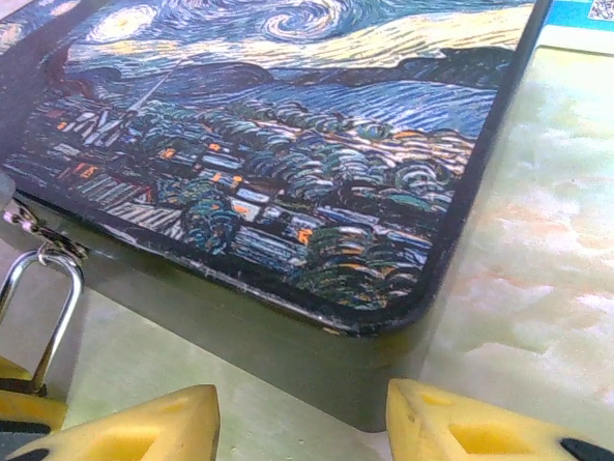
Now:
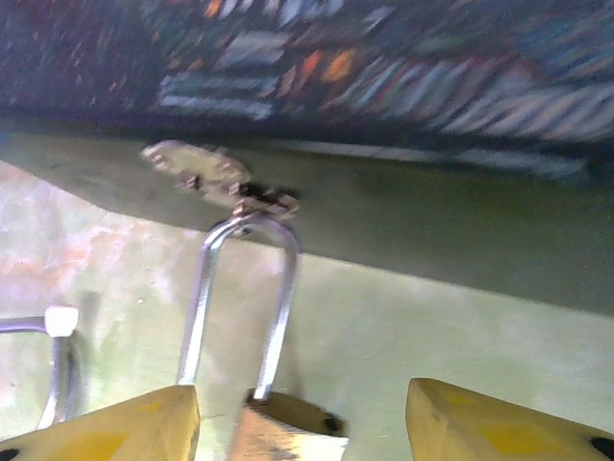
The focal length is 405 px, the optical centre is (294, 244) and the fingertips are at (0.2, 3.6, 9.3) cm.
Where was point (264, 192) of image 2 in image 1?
[69, 240]
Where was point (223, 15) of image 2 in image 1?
[62, 131]
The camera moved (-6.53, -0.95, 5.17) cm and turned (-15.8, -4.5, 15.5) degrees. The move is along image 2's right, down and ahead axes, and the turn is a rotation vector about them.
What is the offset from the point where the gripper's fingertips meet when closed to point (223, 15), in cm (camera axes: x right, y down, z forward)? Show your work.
In image 1: (62, 131)
Lens distortion: small
With the camera's turn undone = (62, 131) rotated by (15.8, 4.5, -15.5) degrees = (44, 77)
Disparity in x = 44 - 223 = -179 px
Pixels from centre = 44 - 294 = -250 px
Depth = (focal length * move right - pixels from centre * move ahead) / disparity = (405 * (-6.53) - (-250) * 5.17) / (-179) = (-2644.65 - (-1292.5)) / (-179) = -1352.15 / (-179) = 7.6 cm
Right of the camera = (x - centre x) * depth / focal length = (223 - 294) * 7.6 / 405 = -1.3 cm
Down from the camera = (y - centre y) * depth / focal length = (15 - 244) * 7.6 / 405 = -4.3 cm
Offset = (right, down, depth) - fingertips = (-1.3, -4.3, 7.6) - (0.2, 3.6, 9.3) = (-1.5, -7.9, -1.7) cm
Between the fingers? no
